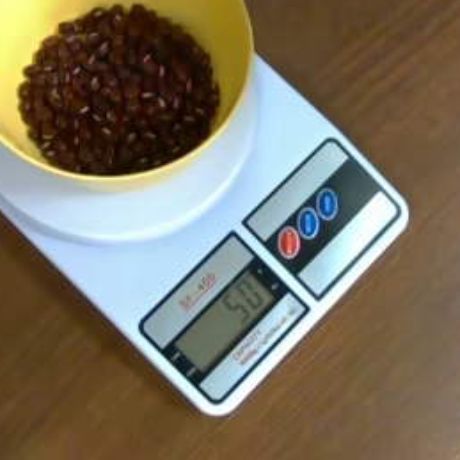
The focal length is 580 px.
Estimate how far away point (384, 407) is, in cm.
30.1
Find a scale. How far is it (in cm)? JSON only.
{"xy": [215, 260], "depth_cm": 28.6}
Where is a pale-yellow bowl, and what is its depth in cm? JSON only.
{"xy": [18, 7], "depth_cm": 25.4}
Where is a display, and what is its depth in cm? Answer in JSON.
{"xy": [242, 304], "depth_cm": 28.7}
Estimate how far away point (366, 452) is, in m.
0.297
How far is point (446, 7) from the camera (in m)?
0.345
